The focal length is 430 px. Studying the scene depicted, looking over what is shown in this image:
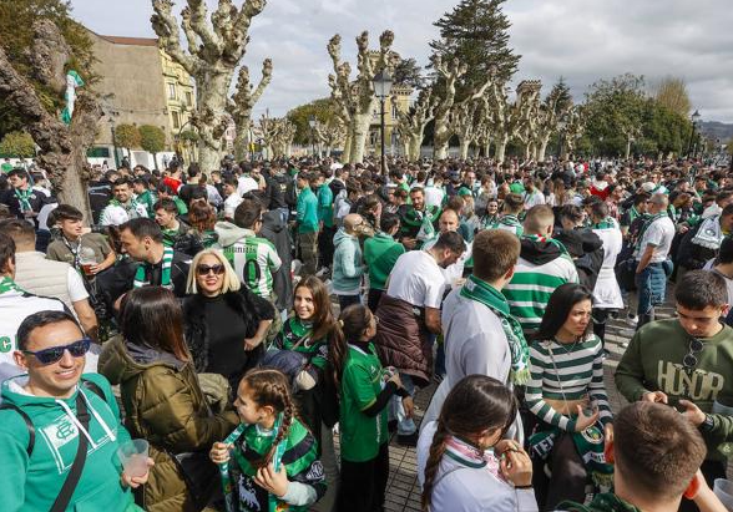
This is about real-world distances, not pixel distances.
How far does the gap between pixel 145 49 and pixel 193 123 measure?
52.1 metres

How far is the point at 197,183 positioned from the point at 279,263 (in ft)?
17.0

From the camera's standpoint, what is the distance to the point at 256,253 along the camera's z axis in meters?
4.33

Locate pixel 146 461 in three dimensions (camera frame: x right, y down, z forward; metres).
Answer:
(-1.01, 0.95, 2.00)

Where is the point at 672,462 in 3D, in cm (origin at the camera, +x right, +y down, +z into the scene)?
(91, 62, 124)

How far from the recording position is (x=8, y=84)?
6766 mm

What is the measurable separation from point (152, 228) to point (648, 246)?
5.80 m

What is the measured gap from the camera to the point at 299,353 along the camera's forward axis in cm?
274

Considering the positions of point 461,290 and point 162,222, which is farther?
point 162,222

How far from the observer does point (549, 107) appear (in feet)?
146

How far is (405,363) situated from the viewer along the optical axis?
3.60 metres

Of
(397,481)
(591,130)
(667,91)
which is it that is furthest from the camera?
(667,91)

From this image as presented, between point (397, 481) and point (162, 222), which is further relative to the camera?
point (162, 222)

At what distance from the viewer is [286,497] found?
2.16 metres

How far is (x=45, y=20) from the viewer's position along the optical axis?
787cm

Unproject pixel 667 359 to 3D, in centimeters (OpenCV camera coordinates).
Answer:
(164, 56, 227)

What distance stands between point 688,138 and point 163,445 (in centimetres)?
7394

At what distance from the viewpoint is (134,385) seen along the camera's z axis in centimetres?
224

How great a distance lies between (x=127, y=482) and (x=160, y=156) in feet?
141

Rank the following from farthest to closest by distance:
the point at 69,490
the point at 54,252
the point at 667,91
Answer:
the point at 667,91 → the point at 54,252 → the point at 69,490

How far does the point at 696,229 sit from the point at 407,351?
4536 millimetres

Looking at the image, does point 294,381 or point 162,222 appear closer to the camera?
point 294,381

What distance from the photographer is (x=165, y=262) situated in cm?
398
